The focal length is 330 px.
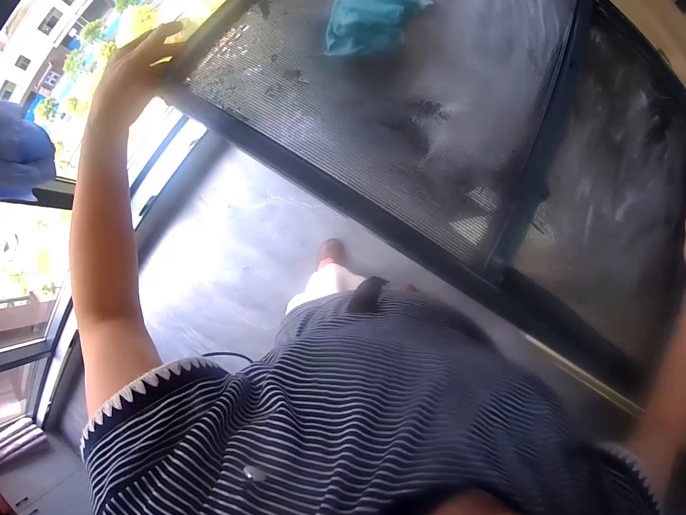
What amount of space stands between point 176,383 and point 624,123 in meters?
0.575

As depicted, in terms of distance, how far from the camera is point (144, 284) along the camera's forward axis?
52.08 inches

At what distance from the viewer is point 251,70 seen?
0.264 meters

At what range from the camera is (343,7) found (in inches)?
9.23

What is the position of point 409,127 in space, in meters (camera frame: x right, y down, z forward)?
(0.060, -0.117, 0.275)

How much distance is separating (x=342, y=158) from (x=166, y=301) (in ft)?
4.506

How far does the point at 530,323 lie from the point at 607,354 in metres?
0.119

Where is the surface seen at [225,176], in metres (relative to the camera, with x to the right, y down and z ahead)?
(-0.464, -0.308, 1.195)

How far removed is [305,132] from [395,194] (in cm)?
9.4

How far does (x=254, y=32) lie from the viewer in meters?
0.264

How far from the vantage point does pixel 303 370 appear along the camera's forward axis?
8.64 inches

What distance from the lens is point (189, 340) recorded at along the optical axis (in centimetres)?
127.2

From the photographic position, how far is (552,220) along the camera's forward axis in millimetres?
282

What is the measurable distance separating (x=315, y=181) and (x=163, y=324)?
1.379 metres

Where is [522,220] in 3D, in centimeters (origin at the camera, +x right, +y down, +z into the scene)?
(16.9, -3.2, 27.5)

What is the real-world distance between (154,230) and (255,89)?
1211 mm

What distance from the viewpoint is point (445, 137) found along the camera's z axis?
0.278m

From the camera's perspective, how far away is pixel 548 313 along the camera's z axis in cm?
26.5
